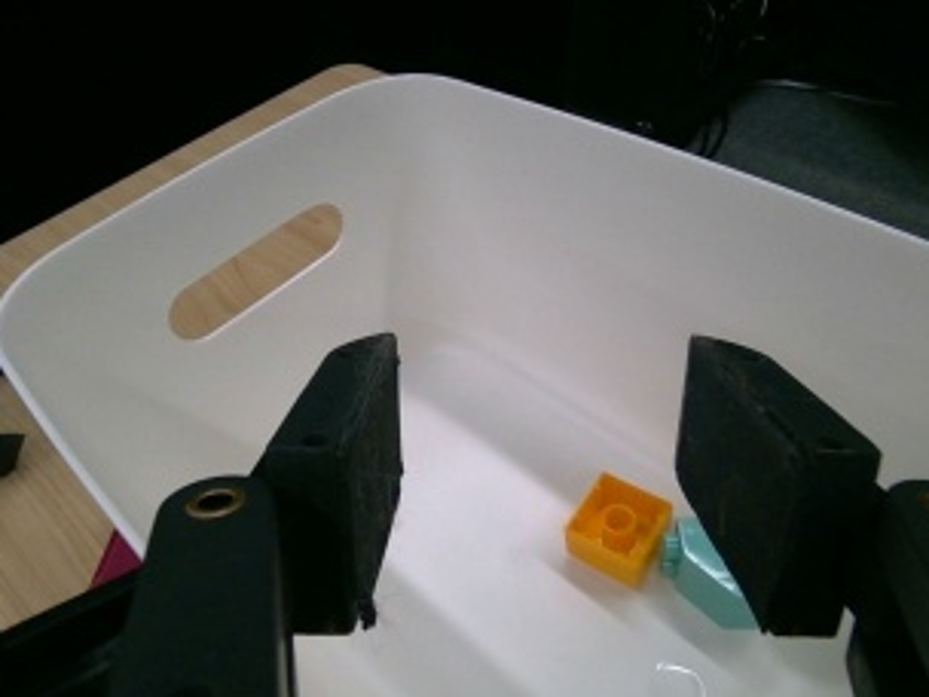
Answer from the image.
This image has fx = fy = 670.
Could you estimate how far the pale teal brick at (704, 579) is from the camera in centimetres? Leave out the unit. 23.5
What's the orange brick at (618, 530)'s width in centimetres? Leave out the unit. 3.6
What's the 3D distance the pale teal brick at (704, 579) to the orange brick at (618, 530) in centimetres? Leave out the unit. 4.2
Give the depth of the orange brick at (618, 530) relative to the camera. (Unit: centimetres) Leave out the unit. 26.8
